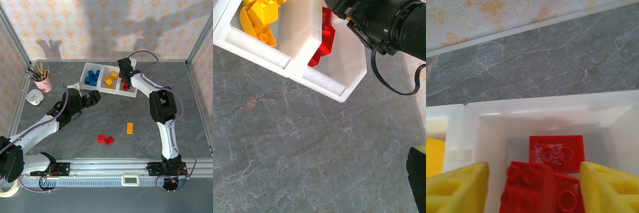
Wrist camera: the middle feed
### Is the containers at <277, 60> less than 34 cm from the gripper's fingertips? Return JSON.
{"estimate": true}

